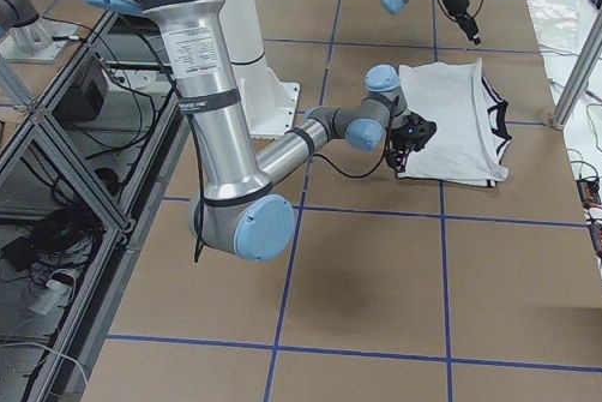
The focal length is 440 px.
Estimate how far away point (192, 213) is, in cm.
78.3
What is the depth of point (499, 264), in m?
1.15
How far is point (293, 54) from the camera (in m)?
1.66
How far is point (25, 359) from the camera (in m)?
1.73
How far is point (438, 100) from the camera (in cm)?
151.6
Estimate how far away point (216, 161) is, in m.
0.69
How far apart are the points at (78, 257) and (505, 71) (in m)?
1.96
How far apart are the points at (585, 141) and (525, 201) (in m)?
0.49
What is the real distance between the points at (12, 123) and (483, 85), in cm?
160.7
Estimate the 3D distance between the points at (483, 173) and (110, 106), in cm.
227.7
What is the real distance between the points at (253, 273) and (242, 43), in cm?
63.2
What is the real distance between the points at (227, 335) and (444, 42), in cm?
133.8
